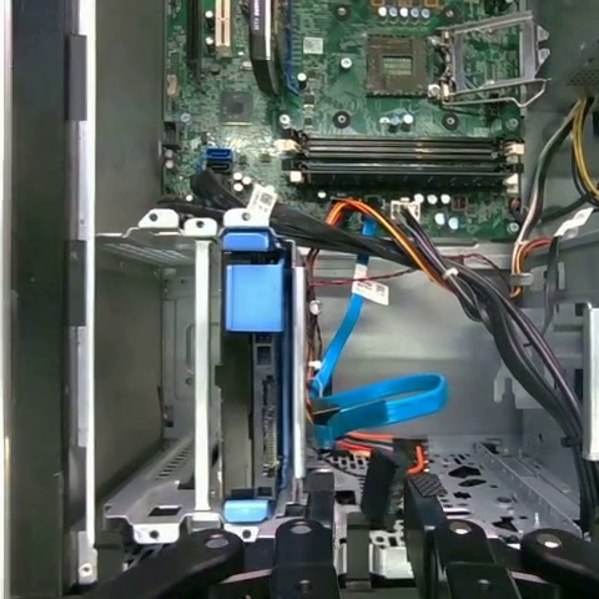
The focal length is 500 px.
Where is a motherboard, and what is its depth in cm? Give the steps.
Pixel: (322, 100)
Edge pixels: (165, 114), (522, 120)
Span in the image = sqrt((522 - 165)^2 + (120 - 114)^2) = 357 px
Real span: about 24.4 cm
Depth = focal length * real span / span in the image = 500 * 24.4 / 357 = 34.2 cm
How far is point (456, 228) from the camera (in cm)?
33.7
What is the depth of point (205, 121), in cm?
33.3
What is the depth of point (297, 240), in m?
0.28
